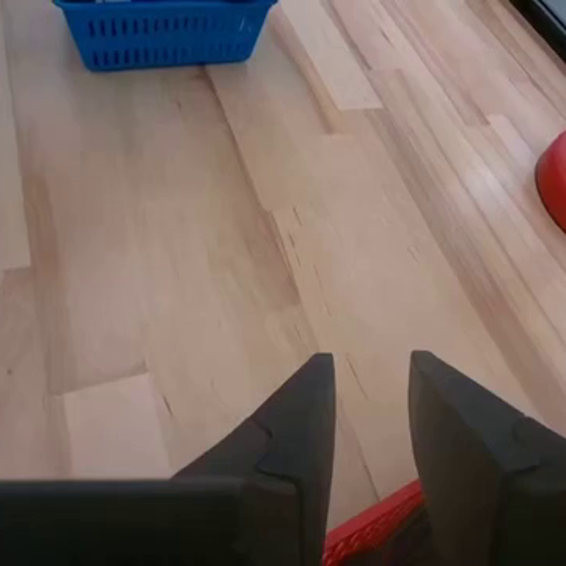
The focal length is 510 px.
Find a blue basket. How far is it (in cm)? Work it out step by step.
Position in the image: (145, 33)
Endpoints: (73, 35), (258, 35)
Size in pixels = 258 - 73 = 185 px
Real size ≈ 13.0 cm
Distance = focal length × real size / size in pixels = 510 × 13.0 / 185 = 35.8 cm
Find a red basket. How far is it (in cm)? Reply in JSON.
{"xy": [365, 532], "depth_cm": 19.6}
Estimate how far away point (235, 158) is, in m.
0.356
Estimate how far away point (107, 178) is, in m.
0.321
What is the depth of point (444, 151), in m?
0.414
